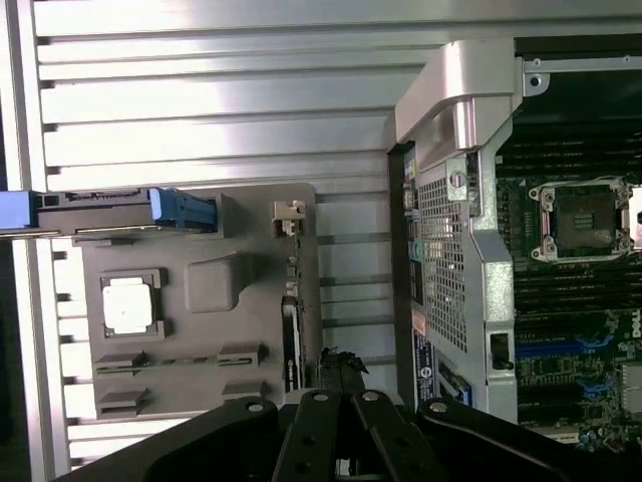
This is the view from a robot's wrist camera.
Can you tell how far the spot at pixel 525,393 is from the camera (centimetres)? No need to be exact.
~37 centimetres
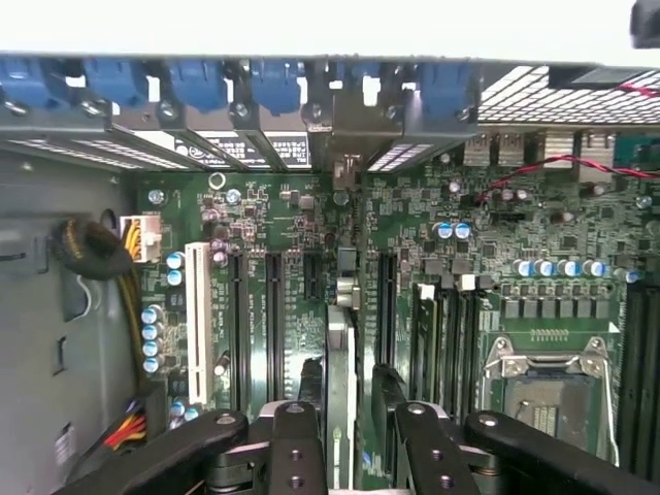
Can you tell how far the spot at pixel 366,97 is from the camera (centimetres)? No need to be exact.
~11 centimetres
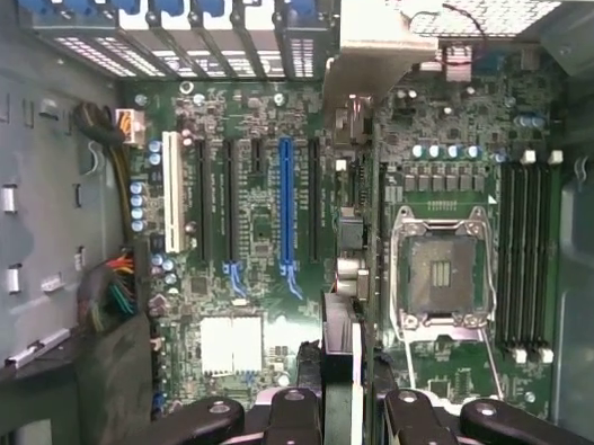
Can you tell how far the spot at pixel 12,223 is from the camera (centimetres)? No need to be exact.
~22 centimetres
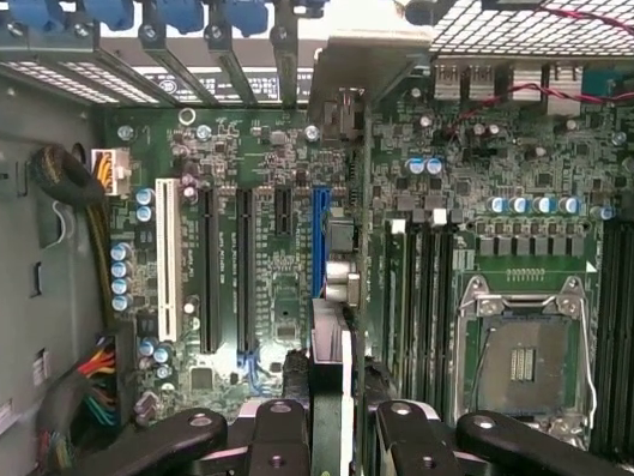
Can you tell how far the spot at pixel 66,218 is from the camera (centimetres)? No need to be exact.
~21 centimetres
